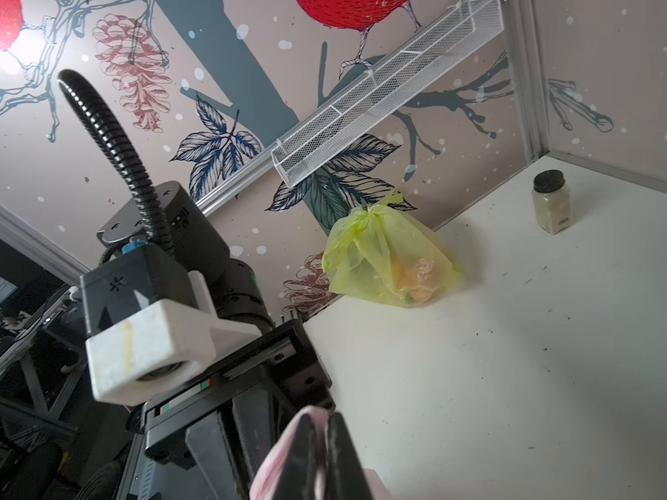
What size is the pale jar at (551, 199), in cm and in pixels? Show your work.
Physical size ≈ 11.3 cm
Endpoints: (548, 170), (555, 233)
Size in pixels = √((555 - 548)² + (233 - 170)²) = 63 px
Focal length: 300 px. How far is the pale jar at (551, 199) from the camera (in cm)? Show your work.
Distance from the camera = focal length × physical size / size in pixels = 300 × 11.3 / 63 = 53.8 cm
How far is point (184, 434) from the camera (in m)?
0.159
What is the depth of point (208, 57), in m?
0.531
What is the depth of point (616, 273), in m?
0.459
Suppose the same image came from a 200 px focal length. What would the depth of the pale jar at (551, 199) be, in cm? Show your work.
Distance from the camera = focal length × physical size / size in pixels = 200 × 11.3 / 63 = 35.9 cm
